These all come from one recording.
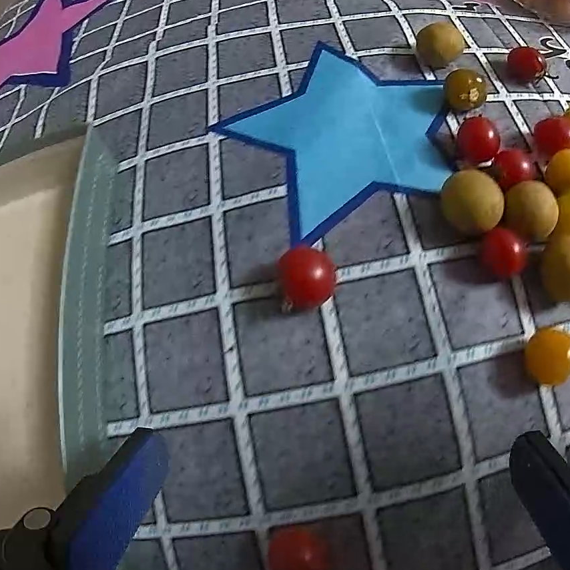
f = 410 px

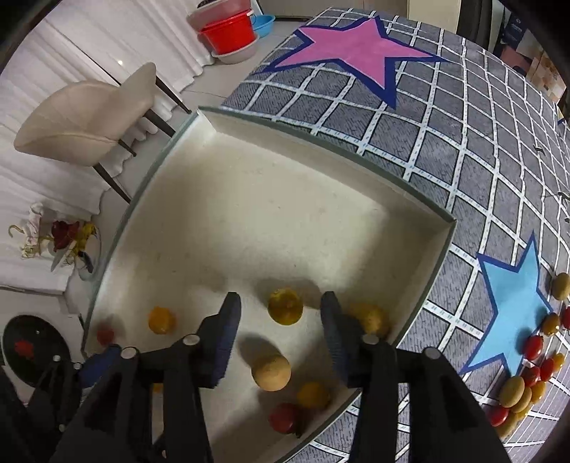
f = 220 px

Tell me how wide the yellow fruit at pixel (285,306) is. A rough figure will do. 2 cm.
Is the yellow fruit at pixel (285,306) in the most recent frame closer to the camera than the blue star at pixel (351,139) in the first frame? Yes.
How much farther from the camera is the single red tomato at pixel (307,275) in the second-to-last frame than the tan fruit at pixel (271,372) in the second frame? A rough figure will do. 3 cm.
